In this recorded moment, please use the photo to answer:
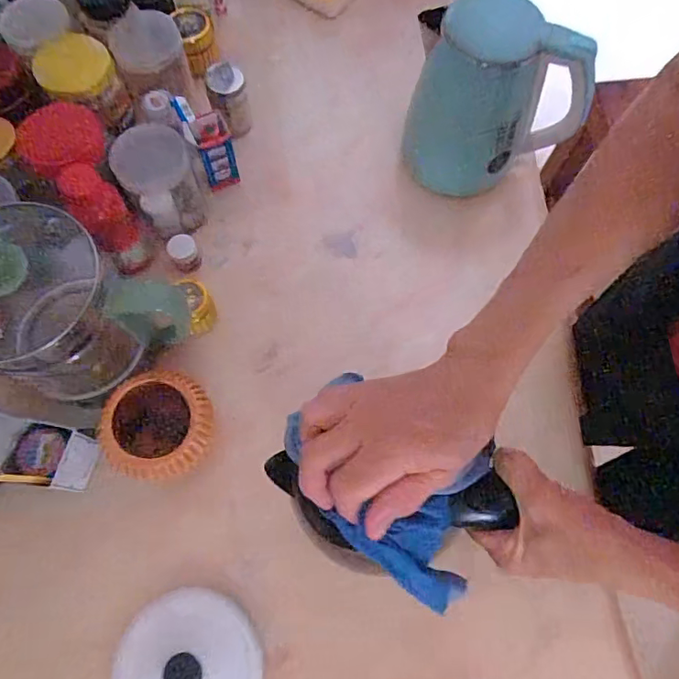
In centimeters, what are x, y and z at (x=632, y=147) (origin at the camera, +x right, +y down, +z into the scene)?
(17.5, -11.5, 31.7)

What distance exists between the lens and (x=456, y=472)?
0.311 meters

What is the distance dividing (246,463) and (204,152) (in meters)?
0.370

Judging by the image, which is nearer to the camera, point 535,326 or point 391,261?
point 535,326

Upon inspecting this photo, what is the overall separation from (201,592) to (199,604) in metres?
0.011

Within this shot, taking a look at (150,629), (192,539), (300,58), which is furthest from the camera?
(300,58)

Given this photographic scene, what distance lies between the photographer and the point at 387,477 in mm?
306

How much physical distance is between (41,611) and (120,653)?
0.117m

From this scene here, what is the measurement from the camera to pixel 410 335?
0.661 meters

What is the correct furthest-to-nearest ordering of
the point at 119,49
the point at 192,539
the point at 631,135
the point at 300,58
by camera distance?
the point at 300,58 → the point at 119,49 → the point at 192,539 → the point at 631,135

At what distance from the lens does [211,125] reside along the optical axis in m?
0.619

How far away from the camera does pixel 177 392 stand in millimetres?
552

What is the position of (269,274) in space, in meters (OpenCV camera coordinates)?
(-0.088, -0.083, 0.673)

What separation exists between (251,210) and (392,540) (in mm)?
527

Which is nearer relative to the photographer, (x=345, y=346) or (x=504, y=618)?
(x=504, y=618)

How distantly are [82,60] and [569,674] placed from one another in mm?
853

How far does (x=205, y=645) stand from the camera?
1.699 feet

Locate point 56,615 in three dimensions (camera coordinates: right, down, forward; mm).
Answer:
(-293, 285, 548)

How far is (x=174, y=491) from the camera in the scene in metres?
0.581

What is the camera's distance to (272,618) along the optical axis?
1.790 feet

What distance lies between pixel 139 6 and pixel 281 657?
755mm

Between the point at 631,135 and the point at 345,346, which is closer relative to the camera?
the point at 631,135

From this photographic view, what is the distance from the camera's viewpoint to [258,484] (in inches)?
23.65
